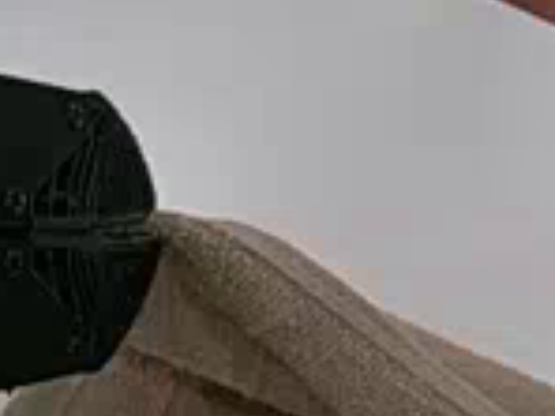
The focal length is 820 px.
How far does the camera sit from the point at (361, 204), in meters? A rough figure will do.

About 0.36 m

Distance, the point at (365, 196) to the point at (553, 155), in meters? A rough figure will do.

About 0.13 m

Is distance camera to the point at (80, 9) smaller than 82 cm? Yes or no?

Yes

